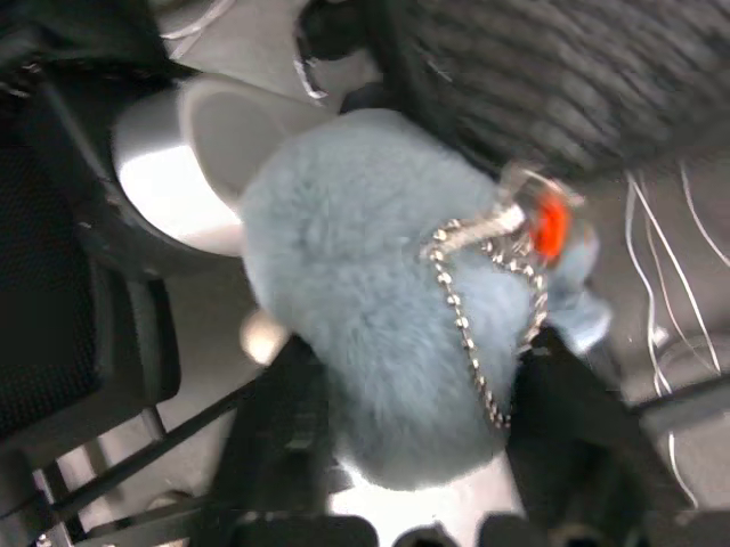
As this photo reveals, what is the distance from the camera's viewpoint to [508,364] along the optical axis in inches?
2.95

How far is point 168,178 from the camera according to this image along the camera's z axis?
198 mm

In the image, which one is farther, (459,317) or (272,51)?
(272,51)

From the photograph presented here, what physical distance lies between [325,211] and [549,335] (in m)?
0.045

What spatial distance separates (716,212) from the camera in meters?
0.666

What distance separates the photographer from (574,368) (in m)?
0.072

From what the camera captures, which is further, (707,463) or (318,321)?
(707,463)

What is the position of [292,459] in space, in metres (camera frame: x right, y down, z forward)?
(-0.010, 0.027, 0.065)

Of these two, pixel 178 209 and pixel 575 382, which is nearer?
pixel 575 382

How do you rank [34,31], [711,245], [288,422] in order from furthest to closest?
1. [711,245]
2. [34,31]
3. [288,422]

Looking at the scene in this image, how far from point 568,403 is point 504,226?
0.030 meters

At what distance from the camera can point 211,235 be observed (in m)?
0.214

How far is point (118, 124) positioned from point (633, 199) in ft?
2.359

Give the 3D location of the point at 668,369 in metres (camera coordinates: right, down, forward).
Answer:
(0.487, 0.151, 0.698)

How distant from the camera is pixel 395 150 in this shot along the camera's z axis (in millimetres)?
86

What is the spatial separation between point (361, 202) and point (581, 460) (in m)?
0.053

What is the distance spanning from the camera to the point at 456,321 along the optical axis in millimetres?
73

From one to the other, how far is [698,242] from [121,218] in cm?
78.2

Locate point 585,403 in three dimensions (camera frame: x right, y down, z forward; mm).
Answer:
(34, 20, 68)

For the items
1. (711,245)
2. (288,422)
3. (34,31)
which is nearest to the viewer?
(288,422)

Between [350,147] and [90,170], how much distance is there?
0.168 meters

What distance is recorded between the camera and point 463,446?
0.075 m

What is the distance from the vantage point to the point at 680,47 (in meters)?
0.103
